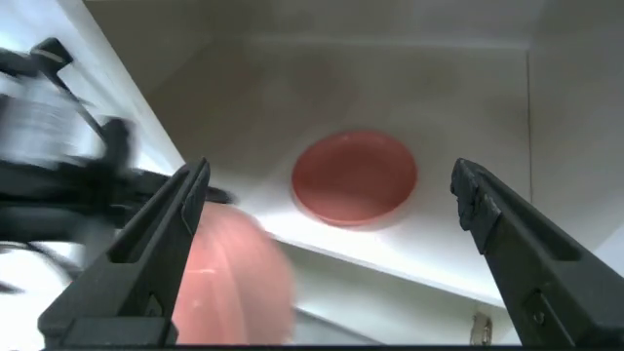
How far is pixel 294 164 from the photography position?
1.512 ft

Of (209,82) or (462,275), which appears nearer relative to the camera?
(462,275)

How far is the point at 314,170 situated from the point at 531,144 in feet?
0.938

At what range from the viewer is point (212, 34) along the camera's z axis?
75.4 cm

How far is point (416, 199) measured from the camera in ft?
1.272

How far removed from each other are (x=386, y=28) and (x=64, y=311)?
0.679m

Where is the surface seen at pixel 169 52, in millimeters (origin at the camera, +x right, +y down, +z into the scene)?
(-307, -268, 674)

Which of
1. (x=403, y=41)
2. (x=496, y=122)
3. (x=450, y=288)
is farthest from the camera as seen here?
(x=403, y=41)

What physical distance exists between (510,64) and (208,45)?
0.641m

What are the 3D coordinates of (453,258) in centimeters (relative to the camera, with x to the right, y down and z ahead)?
(15.1, 8.8, 33.2)

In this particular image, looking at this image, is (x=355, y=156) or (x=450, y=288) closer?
(x=450, y=288)

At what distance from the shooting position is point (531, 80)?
1.536 ft

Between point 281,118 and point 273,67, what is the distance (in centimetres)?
16.1

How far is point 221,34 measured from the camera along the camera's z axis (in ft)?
2.464

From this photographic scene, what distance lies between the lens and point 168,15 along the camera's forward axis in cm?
64.7

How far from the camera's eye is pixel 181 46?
27.40 inches

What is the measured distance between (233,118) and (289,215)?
0.786 ft

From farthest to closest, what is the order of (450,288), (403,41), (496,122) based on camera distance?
(403,41) → (496,122) → (450,288)

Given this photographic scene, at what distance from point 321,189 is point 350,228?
69mm

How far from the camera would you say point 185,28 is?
2.276ft

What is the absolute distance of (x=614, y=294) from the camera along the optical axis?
0.065 meters

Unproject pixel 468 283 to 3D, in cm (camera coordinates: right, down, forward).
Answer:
(15.8, 10.8, 31.3)

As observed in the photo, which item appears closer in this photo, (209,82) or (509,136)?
(509,136)
